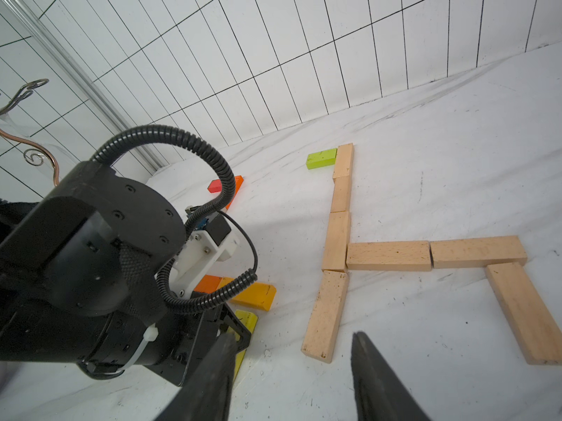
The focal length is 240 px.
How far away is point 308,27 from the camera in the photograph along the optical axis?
1.646 ft

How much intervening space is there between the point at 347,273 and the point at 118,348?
0.231 m

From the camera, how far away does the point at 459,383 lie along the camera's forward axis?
0.184 meters

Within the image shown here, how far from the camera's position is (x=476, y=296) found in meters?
0.216

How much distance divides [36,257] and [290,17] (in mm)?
565

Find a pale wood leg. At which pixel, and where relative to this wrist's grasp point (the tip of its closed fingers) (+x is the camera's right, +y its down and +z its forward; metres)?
[324, 316], offset (0.041, 0.057, 0.158)

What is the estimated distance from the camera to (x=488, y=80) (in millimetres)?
409

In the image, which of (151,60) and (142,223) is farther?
(151,60)

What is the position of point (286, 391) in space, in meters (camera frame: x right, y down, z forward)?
(0.006, 0.169, 0.236)

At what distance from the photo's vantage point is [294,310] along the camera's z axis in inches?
11.39

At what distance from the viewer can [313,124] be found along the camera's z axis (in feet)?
1.944

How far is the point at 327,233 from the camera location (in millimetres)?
325

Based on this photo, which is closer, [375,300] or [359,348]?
[359,348]

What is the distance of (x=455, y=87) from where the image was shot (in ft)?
1.434

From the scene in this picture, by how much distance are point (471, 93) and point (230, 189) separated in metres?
0.485

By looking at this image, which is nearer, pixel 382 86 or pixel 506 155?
pixel 506 155

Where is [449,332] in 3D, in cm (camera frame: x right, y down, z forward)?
(15.4, 10.4, 20.8)

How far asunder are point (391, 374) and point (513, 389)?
19.1 centimetres
